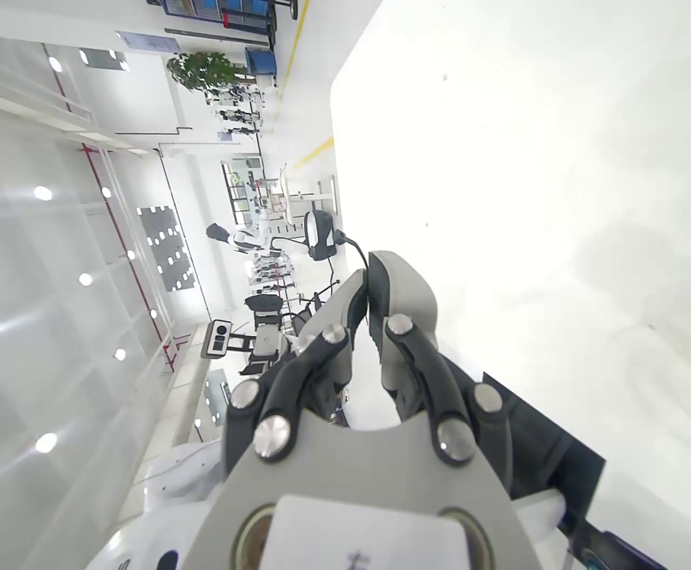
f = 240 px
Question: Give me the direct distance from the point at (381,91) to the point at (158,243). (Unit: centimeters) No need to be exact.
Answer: ~742 centimeters

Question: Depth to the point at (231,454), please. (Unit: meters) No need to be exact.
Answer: Roughly 0.06 meters from the viewpoint.

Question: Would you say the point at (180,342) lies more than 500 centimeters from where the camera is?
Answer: Yep

